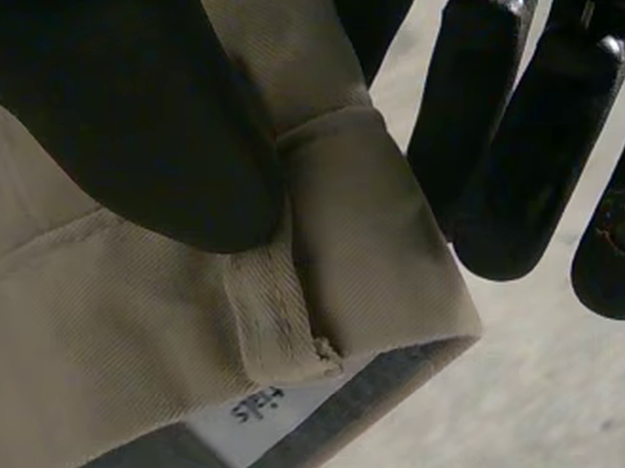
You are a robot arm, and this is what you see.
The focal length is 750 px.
Query: how far away is the point at (542, 283) from the camera in this shot
Report lengths in cm.
Result: 78.8
Query: Depth of the point at (447, 448) from the viewer? Report lengths in cm.
Result: 67.8
Query: What's the range from the camera to the point at (504, 423)? Report lengths in cm.
Result: 70.7
Query: I want to know how far the point at (608, 334) is from the camera. Report lengths in cm.
Result: 79.2
Query: Now find how far the point at (504, 423) is from the point at (608, 334). Report lengths in cm.
Result: 18.0
Query: What's the depth to the point at (533, 355)? Report lengths in cm.
Result: 75.0
Query: How far is the point at (531, 378) from where the picture was taken? Report lengths in cm.
Result: 73.8
